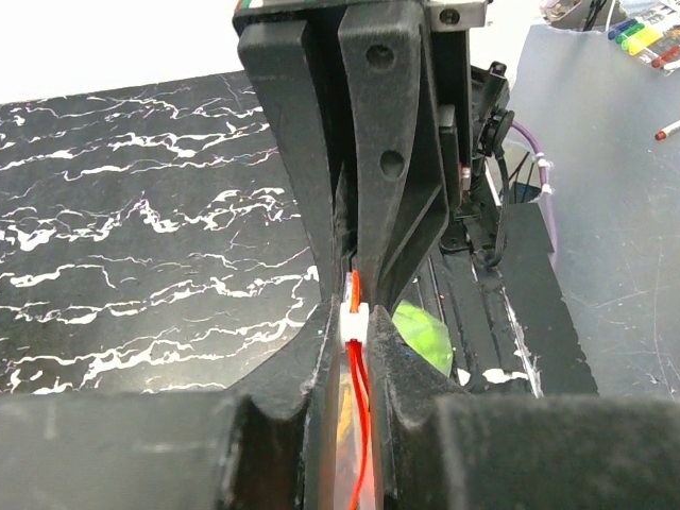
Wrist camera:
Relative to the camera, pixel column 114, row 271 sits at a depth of 49.3 centimeters.
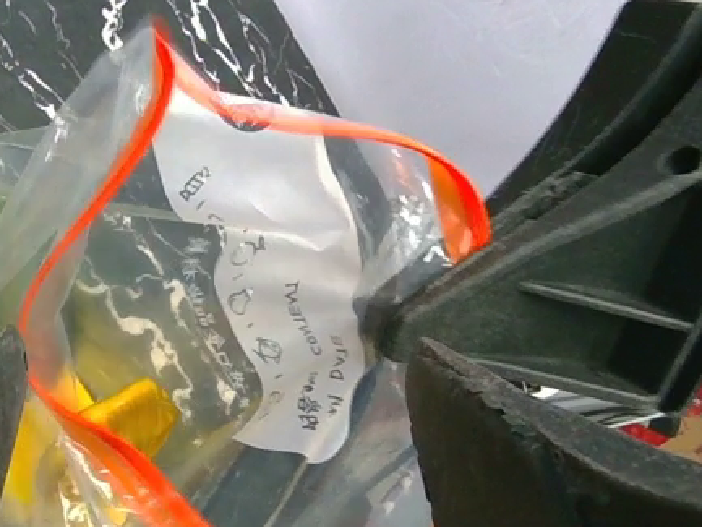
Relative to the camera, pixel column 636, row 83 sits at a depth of 19.8 centimeters.
